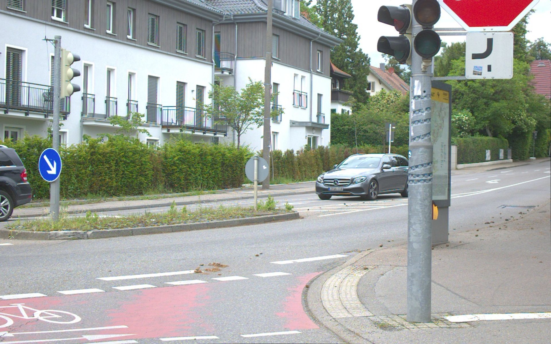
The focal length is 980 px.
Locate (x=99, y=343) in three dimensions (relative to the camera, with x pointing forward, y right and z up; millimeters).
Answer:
(7984, -1415, -1410)

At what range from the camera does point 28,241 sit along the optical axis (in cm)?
1664

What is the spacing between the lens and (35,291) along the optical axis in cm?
1077

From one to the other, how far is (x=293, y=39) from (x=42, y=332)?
54.7 metres

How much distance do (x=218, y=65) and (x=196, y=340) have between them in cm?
4608

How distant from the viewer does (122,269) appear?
508 inches

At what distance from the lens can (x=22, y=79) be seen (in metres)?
38.6

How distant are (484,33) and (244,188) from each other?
30865mm

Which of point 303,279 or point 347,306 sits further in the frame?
point 303,279

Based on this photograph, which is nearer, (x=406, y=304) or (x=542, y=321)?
(x=542, y=321)

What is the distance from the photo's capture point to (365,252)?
15.6 metres

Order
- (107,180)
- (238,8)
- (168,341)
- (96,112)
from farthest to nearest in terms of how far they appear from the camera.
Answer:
(238,8), (96,112), (107,180), (168,341)

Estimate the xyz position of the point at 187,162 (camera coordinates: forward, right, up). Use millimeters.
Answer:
(36575, -3198, 211)

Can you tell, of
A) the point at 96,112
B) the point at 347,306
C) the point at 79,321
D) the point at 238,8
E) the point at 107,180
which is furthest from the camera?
the point at 238,8

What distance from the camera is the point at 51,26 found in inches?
1572

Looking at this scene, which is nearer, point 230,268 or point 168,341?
point 168,341

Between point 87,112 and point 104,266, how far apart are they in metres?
30.1

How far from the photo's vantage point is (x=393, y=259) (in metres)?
13.9

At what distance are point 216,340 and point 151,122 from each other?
3225 cm

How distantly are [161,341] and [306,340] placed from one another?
1220mm

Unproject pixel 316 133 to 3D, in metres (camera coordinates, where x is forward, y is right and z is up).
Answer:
(63.02, 2.77, 2.25)

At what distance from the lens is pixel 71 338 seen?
807 centimetres

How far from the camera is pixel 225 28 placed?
2370 inches
